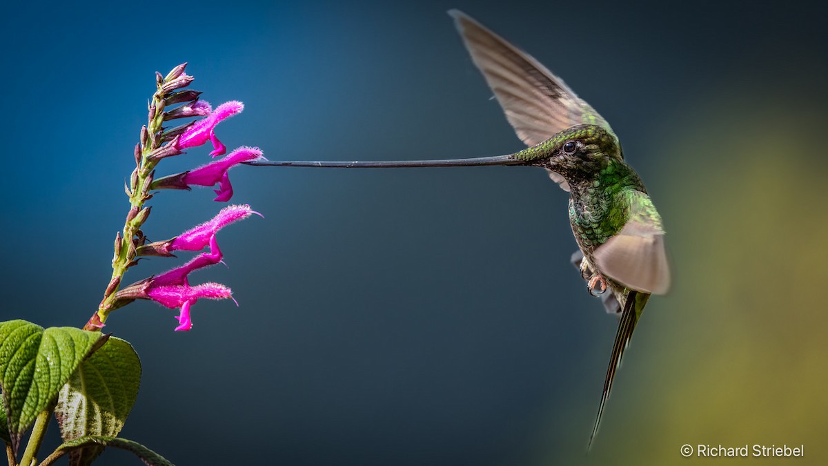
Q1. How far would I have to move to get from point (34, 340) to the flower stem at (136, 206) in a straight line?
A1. about 54 mm

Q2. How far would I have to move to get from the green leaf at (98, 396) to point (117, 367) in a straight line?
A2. about 13 mm

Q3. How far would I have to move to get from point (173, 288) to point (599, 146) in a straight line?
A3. about 153 mm

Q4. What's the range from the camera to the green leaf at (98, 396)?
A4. about 344 mm

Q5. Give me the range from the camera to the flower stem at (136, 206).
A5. about 342 mm

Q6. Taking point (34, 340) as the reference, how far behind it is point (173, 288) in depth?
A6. about 55 mm

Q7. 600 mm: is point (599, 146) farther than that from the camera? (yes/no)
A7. no

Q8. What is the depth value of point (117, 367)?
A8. about 340 mm

